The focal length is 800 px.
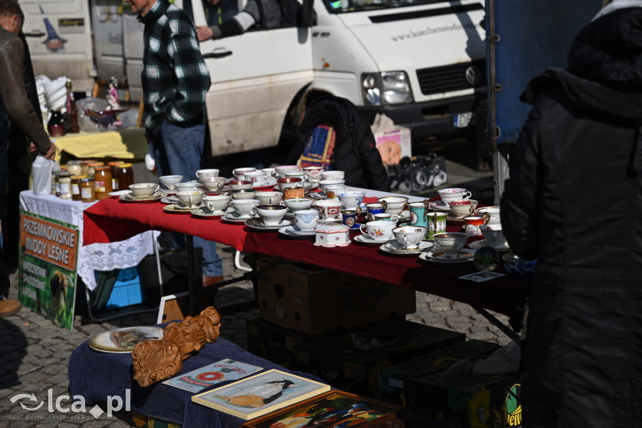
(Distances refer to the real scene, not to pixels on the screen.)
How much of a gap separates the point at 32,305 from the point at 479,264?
4244mm

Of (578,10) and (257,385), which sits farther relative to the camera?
(578,10)

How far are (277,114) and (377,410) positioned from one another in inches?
255

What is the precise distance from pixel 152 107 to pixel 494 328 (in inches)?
116

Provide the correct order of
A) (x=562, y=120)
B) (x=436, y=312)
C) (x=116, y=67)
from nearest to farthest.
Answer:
(x=562, y=120)
(x=436, y=312)
(x=116, y=67)

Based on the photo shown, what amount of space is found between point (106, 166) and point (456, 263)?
3332 millimetres

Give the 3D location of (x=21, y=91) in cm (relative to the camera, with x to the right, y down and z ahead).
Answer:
(-227, -93, 604)

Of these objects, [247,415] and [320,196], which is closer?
[247,415]

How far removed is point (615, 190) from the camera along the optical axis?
2299 millimetres

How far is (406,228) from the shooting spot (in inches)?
125

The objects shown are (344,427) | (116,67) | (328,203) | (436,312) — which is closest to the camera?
(344,427)

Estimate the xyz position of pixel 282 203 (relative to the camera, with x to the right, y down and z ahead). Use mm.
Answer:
(-194, -52, 4008)

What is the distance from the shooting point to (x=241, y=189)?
440cm

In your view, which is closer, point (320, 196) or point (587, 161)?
point (587, 161)

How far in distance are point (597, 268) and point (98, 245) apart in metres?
3.94

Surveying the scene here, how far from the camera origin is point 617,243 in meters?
2.31

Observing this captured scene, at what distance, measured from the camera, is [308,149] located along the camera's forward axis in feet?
20.9

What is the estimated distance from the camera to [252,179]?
185 inches

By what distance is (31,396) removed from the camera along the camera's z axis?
14.8 ft

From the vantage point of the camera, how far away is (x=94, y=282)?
554 centimetres

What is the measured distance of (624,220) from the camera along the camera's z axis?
2.30 m

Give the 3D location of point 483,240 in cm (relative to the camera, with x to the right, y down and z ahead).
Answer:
(64, 11, 315)

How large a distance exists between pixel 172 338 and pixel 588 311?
214 centimetres
